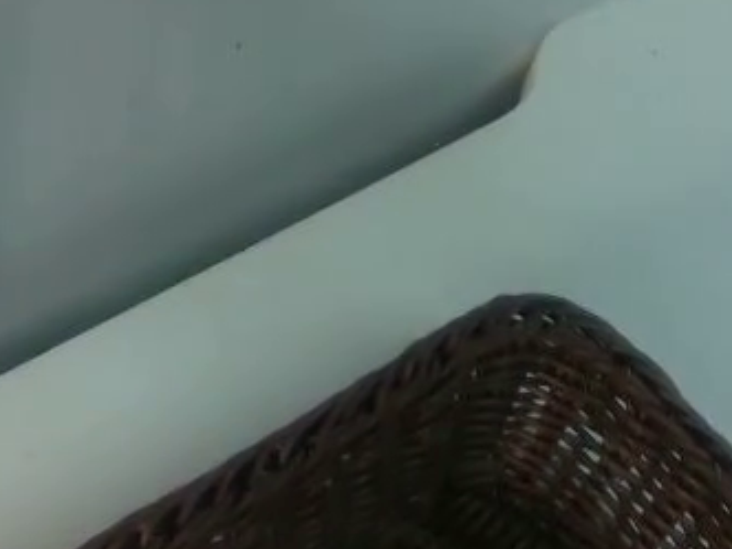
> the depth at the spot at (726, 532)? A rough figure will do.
About 42 centimeters.
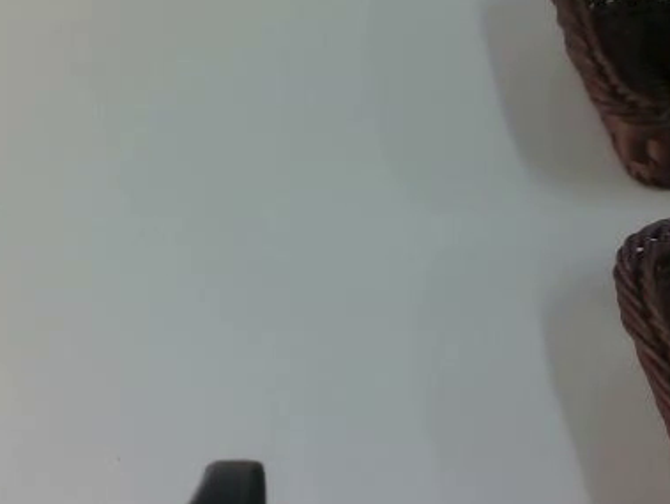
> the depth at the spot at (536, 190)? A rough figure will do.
About 58 centimeters.
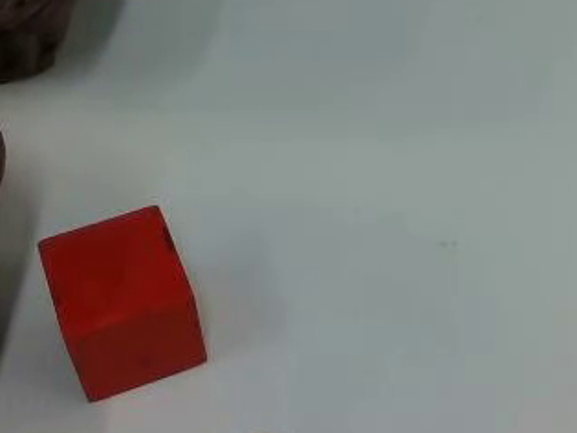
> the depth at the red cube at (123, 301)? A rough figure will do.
About 41 centimeters.
